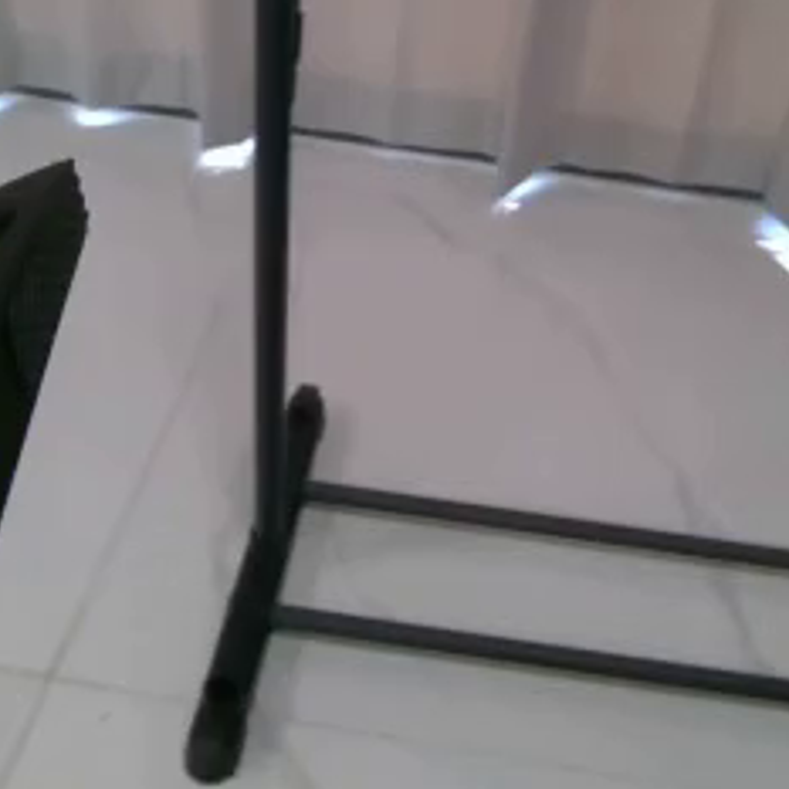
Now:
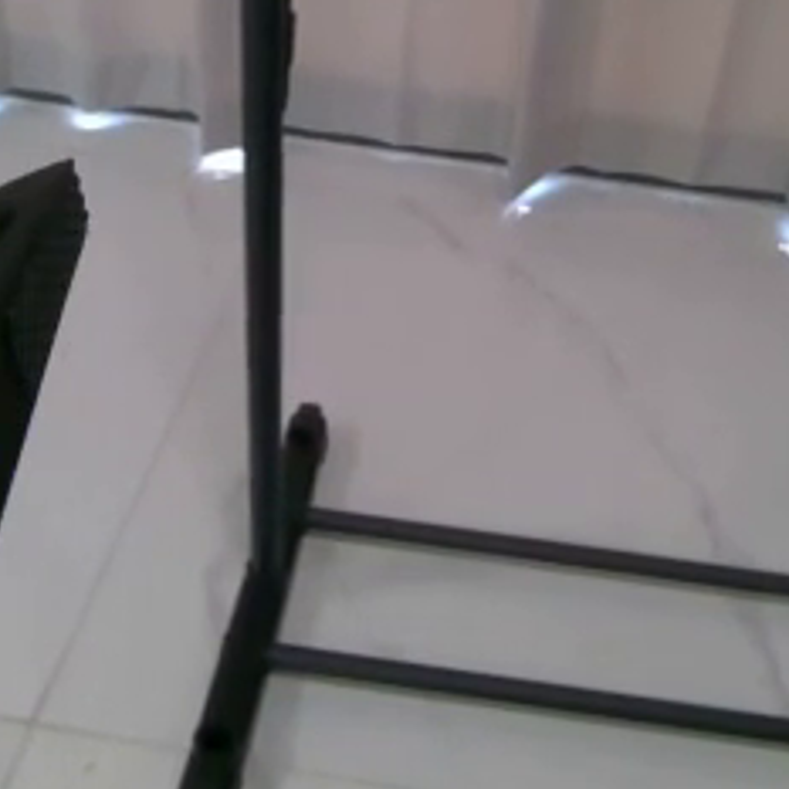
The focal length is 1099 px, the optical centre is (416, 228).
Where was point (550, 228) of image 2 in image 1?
[538, 223]
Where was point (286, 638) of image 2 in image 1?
[287, 600]
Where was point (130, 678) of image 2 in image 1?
[140, 638]
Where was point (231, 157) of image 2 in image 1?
[231, 152]
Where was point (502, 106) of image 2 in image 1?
[493, 106]
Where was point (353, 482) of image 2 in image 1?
[350, 459]
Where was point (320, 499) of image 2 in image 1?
[318, 473]
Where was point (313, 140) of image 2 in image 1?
[310, 137]
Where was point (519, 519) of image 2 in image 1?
[507, 494]
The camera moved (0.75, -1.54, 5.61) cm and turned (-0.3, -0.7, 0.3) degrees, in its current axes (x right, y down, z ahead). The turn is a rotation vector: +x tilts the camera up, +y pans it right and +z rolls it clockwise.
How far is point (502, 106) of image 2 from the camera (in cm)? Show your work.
In image 1: (493, 106)
Lens distortion: small
With the camera's turn undone = (493, 106) rotated by (0.3, 0.7, -0.3) degrees = (506, 100)
Disparity in y = 100 − 106 = -6 px, too small to triangulate
Estimated depth ≈ 147.3 cm
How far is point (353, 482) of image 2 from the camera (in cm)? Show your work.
In image 1: (350, 459)
Lens distortion: small
With the camera's turn undone = (350, 459) rotated by (0.3, 0.7, -0.3) degrees = (365, 453)
Disparity in y = 453 − 482 = -29 px
Pixels from centre = 453 − 228 = 225 px
Depth = (focal length × move down − pixels from centre × move ahead) / disparity = (1099 × (-1.54) − 225 × 5.61) / (-29) = (-1692.46 − 1262.25) / (-29) = -2954.71 / (-29) = 101.9 cm
